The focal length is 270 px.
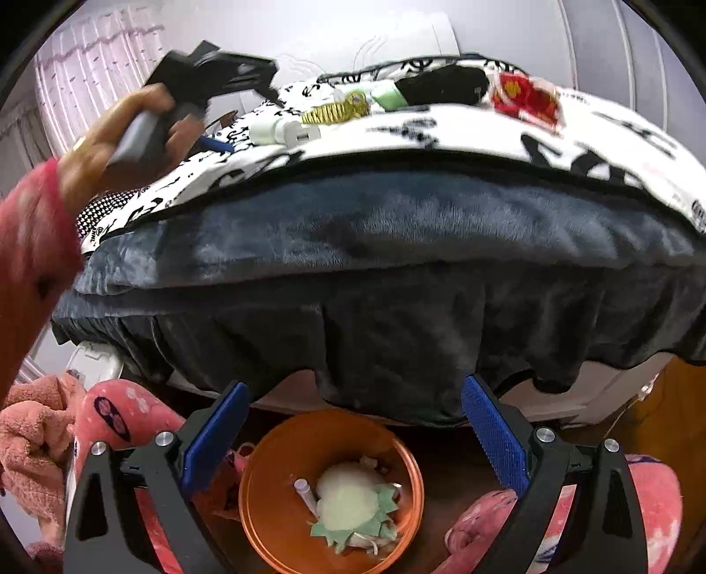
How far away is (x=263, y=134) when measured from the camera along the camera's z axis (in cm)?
28.9

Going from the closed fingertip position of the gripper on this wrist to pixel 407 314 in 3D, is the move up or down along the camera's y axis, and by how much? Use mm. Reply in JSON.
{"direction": "up", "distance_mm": 32}

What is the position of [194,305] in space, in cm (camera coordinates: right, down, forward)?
(-14.4, -0.1, 21.2)

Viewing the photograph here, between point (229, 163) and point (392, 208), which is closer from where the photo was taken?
point (392, 208)

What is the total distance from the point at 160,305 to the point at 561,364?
39.8 centimetres

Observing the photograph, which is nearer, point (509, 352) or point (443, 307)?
point (443, 307)

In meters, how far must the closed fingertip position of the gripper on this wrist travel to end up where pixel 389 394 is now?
0.122

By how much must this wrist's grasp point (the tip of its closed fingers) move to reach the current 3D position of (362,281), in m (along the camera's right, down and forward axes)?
(0.003, -0.052, 0.038)

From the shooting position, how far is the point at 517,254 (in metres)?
0.128

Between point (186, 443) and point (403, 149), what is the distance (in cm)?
17.3

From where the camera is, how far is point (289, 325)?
0.209 metres

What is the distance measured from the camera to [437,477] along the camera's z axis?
44.4 centimetres

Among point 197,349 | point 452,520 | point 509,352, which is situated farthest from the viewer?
point 452,520

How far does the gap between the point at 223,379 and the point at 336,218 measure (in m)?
0.233

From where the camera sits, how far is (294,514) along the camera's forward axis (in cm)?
33.4

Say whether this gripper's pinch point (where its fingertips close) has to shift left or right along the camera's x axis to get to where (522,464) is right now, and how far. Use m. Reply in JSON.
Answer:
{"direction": "right", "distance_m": 0.046}

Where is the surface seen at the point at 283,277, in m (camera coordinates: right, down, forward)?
(-0.048, -0.019, 0.175)

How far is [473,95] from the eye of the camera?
18.2 centimetres

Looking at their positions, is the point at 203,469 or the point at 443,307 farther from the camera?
the point at 443,307

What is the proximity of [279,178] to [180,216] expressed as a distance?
126 millimetres

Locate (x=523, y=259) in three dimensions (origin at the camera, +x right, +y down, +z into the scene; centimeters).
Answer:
(9.4, -2.7, 13.0)

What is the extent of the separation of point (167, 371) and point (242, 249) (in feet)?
1.116

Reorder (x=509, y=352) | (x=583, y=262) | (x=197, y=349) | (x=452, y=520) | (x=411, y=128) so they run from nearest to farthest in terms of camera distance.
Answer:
1. (x=583, y=262)
2. (x=411, y=128)
3. (x=509, y=352)
4. (x=197, y=349)
5. (x=452, y=520)

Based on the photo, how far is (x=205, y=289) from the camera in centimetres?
19.9

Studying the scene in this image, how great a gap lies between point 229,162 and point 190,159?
20.66 inches

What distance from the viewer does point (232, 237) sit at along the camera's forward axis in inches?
6.92

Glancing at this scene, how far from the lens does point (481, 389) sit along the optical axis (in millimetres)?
95
